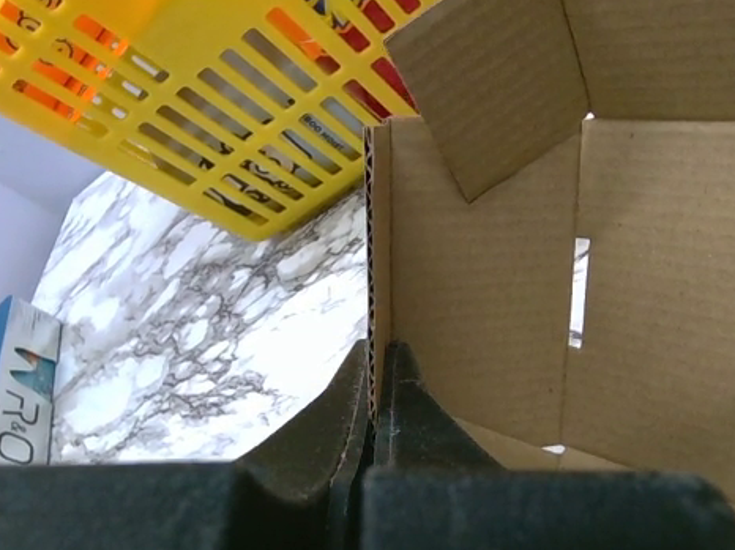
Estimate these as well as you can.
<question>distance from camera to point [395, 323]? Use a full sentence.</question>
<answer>From the viewpoint of this photo, point [395, 323] is 0.149 m away.</answer>
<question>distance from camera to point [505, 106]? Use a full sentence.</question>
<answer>From the viewpoint of this photo, point [505, 106] is 0.138 m away.</answer>
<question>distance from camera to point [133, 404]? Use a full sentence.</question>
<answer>From the viewpoint of this photo, point [133, 404] is 0.408 m away.</answer>
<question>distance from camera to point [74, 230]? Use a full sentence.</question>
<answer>From the viewpoint of this photo, point [74, 230] is 0.693 m away.</answer>
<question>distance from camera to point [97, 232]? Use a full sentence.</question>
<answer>From the viewpoint of this photo, point [97, 232] is 0.637 m away.</answer>
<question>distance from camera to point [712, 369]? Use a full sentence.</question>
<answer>From the viewpoint of this photo, point [712, 369] is 0.136 m away.</answer>
